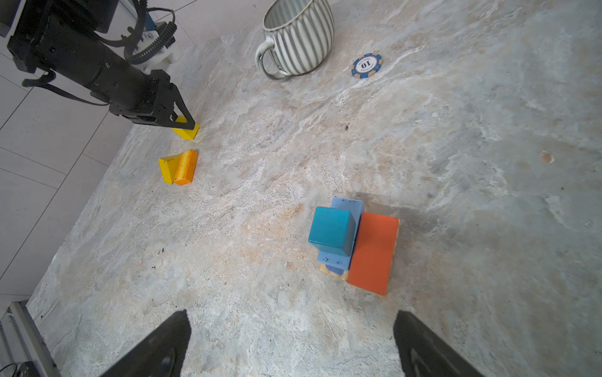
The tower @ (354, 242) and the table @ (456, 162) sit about 123 millimetres from each other.
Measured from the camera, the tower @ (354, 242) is 186 millimetres away.
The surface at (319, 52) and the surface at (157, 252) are 376 millimetres apart.
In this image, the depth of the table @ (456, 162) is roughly 200 millimetres.
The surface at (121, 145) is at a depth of 604 millimetres.
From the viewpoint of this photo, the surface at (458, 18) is 259 millimetres away.
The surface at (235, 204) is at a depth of 302 millimetres.
